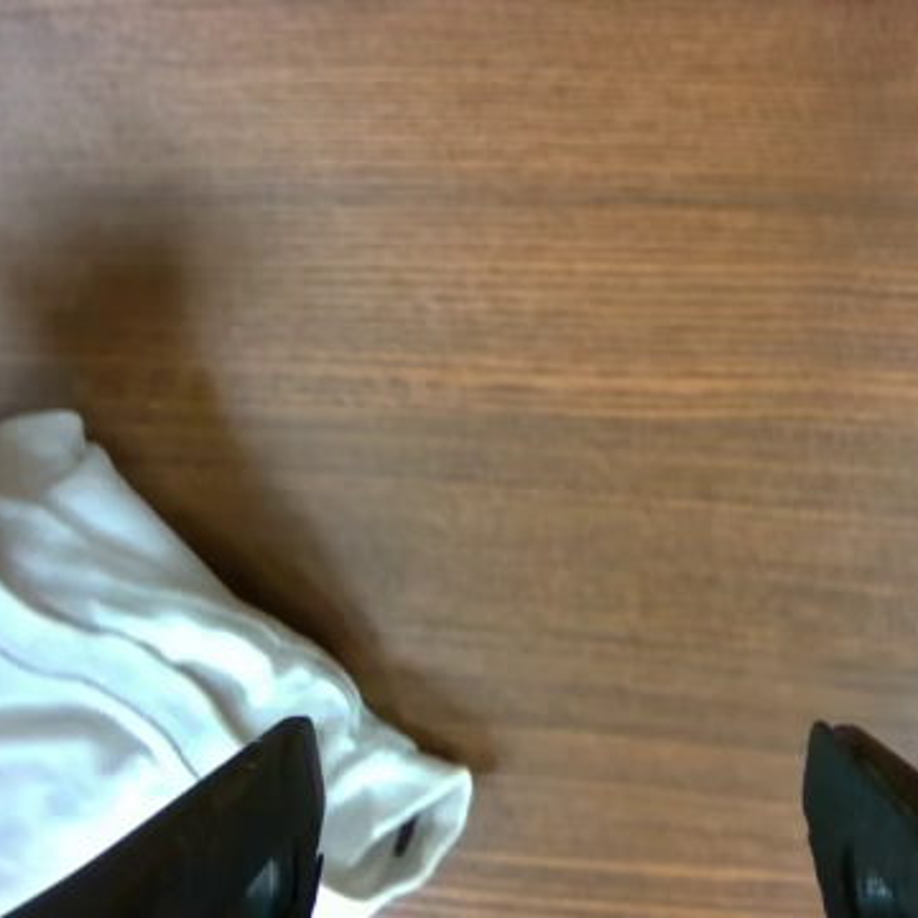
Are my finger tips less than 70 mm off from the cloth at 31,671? No
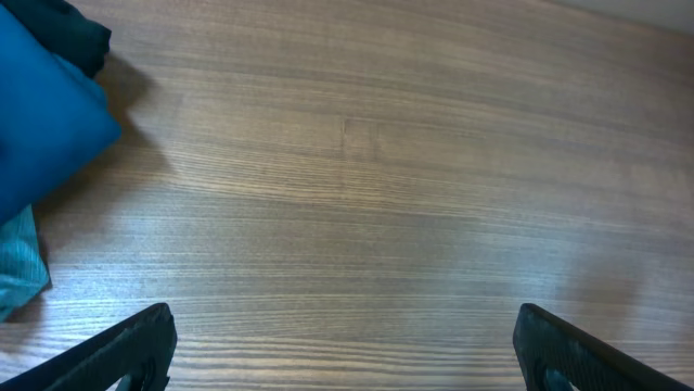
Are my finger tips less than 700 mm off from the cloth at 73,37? Yes
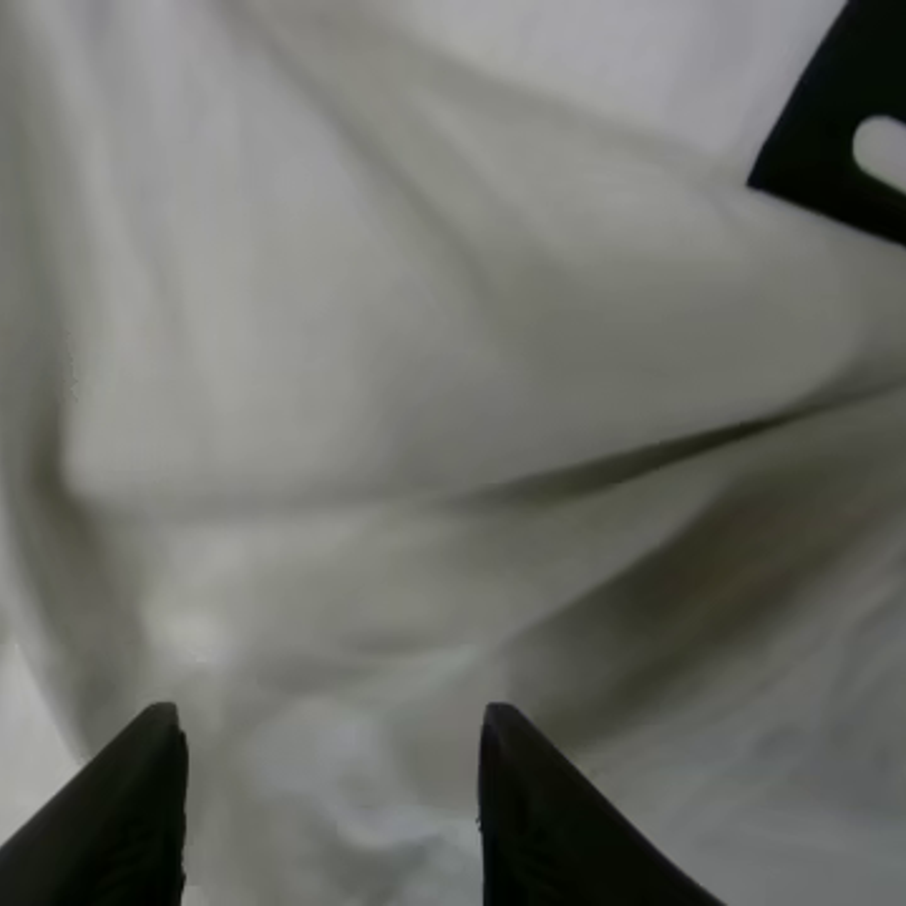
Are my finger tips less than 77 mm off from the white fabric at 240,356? Yes
